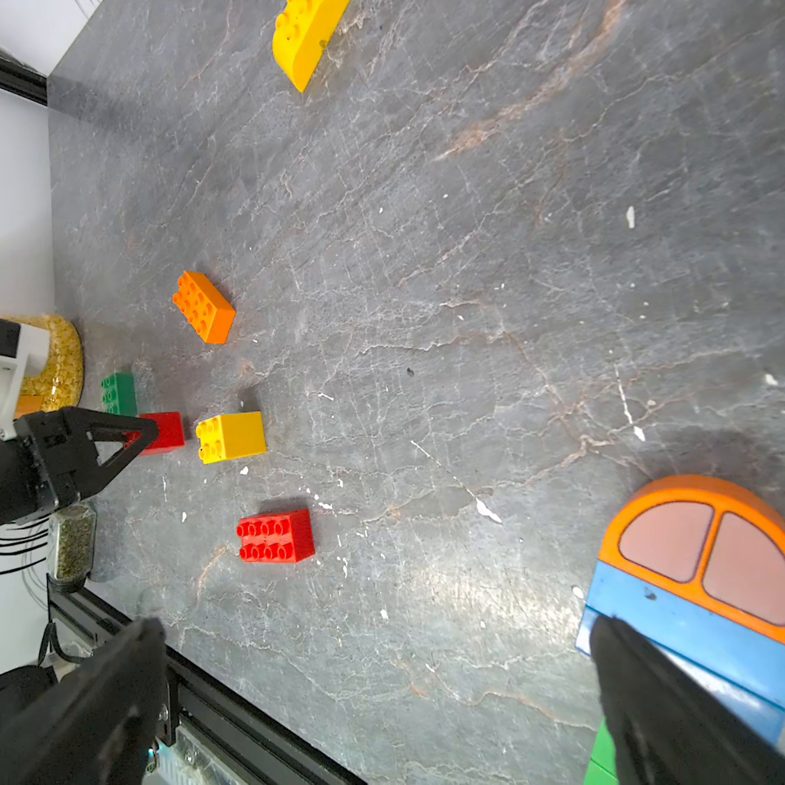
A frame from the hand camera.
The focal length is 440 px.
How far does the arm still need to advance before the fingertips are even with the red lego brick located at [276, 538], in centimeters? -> 18 cm
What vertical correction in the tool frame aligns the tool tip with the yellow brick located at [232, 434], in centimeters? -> down: 9 cm
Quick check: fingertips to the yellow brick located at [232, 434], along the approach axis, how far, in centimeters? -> 23 cm
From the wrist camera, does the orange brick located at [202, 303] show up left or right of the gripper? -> left
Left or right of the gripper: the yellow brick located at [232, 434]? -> left
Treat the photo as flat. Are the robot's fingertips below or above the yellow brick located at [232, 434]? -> below
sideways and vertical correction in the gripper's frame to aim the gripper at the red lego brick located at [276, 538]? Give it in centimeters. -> left: 8 cm, down: 15 cm
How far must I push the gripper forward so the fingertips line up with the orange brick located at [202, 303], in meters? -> 0.30 m
